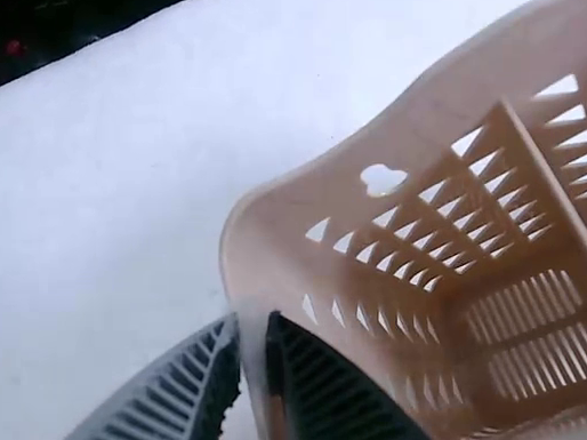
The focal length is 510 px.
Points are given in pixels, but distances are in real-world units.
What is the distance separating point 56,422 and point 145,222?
0.112 meters

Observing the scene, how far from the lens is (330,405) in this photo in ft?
0.301

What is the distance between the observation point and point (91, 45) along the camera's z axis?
30.9cm

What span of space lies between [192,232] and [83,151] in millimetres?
81

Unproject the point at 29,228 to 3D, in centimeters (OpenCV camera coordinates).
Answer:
(-14.8, 0.4, 28.4)

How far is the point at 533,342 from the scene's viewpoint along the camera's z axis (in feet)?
0.736

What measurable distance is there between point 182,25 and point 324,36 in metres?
0.084

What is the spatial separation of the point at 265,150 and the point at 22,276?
0.150 metres

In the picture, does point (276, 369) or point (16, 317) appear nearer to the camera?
point (276, 369)

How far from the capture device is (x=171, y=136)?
290mm

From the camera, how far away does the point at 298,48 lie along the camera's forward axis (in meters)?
0.295

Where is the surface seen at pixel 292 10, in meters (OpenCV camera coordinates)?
(0.000, -0.120, 0.301)

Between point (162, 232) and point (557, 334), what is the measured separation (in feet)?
0.642

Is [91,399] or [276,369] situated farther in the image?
[91,399]

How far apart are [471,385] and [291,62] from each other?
19.1cm

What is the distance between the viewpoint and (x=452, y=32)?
0.288m

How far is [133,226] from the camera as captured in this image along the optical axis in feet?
0.916

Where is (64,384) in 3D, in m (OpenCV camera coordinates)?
(-0.119, 0.085, 0.262)

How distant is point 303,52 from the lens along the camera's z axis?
294 millimetres

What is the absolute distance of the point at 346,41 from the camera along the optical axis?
0.961 feet

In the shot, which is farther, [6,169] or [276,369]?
[6,169]
